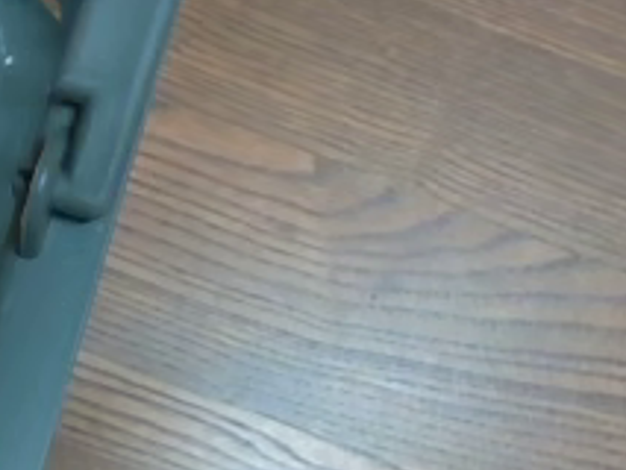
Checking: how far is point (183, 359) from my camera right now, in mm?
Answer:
426 mm
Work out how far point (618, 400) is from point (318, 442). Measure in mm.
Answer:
144 mm
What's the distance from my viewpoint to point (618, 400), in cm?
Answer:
46.7 cm
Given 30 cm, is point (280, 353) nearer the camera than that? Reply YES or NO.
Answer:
NO
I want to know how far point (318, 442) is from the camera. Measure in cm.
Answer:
43.2 cm
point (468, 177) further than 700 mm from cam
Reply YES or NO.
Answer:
NO
